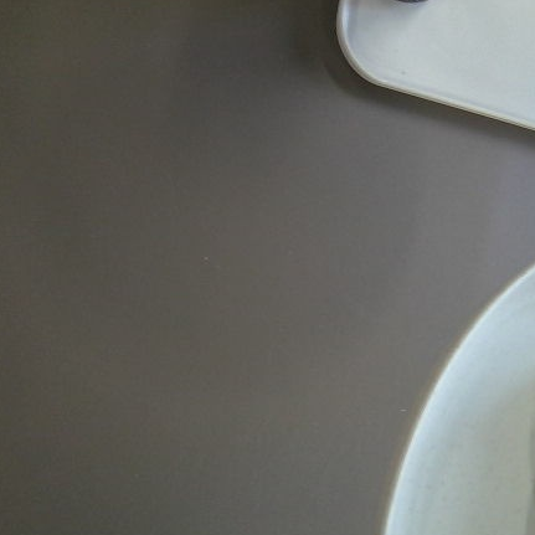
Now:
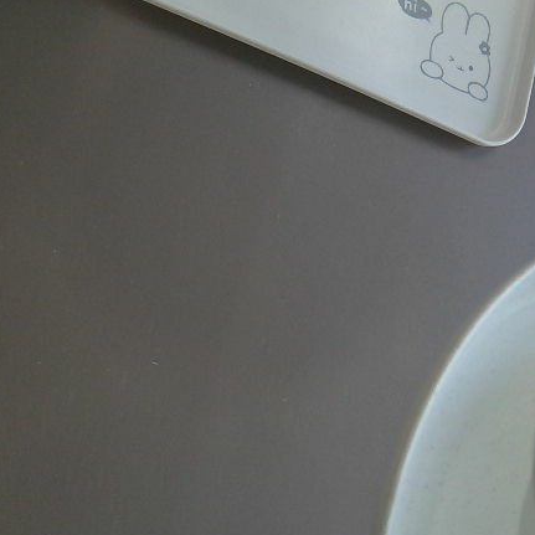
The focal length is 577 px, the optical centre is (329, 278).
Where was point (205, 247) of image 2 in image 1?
[438, 304]
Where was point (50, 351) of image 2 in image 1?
[328, 414]
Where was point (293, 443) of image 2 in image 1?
hidden
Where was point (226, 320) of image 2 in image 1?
hidden
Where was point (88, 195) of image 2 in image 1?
[346, 274]
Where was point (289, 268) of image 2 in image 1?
hidden
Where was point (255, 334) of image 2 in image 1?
hidden
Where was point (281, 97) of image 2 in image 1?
[490, 154]
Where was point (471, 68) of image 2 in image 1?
out of view
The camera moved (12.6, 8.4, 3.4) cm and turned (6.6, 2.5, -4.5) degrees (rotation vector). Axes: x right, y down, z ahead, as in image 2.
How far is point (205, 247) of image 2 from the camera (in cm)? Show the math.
Match in image 1: (438, 304)
Lens distortion: small
Corrected for the turn = (438, 304) rotated by (-6.6, -2.5, 4.5) degrees = (408, 378)
Shift in x = 408 − 205 = 203 px
Pixels from centre = 408 − 329 = 79 px
Depth = (focal length × move right − pixels from centre × move ahead) / shift = (577 × 12.6 − 79 × 3.4) / 203 = (7270.2 − 268.6) / 203 = 7001.6 / 203 = 34.5 cm
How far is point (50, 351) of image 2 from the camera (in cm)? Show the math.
Match in image 1: (328, 414)
Lens distortion: small
Corrected for the turn = (328, 414) rotated by (-6.6, -2.5, 4.5) degrees = (289, 485)
Shift in x = 289 − 50 = 239 px
Pixels from centre = 289 − 329 = -40 px
Depth = (focal length × move right − pixels from centre × move ahead) / shift = (577 × 12.6 − (-40) × 3.4) / 239 = (7270.2 − (-136)) / 239 = 7406.2 / 239 = 31.0 cm
